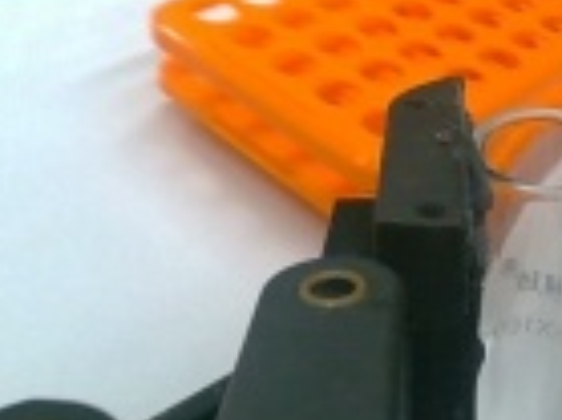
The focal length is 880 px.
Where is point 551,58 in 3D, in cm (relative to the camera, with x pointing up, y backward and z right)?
(6.0, -33.4, 10.7)

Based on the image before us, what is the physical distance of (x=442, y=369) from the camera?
8.4 cm

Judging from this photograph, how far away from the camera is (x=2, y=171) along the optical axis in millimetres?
341

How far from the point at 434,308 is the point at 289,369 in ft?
0.070

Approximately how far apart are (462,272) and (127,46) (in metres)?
0.343

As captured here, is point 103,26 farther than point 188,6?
Yes

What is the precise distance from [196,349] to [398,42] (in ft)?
0.452

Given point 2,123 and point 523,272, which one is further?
point 2,123

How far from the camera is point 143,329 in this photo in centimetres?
29.0

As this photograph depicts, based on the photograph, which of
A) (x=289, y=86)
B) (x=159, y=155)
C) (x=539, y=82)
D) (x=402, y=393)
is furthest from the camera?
(x=159, y=155)

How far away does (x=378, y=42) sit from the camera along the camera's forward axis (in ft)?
1.096

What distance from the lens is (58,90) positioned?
1.239 feet

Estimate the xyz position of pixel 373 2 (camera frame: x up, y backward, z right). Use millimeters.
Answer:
(86, -356, 38)

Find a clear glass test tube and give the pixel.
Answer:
(539, 280)

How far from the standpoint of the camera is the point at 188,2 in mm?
344

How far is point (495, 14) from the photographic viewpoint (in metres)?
0.357

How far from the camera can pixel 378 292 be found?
0.074 metres

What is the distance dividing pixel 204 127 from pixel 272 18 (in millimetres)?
55
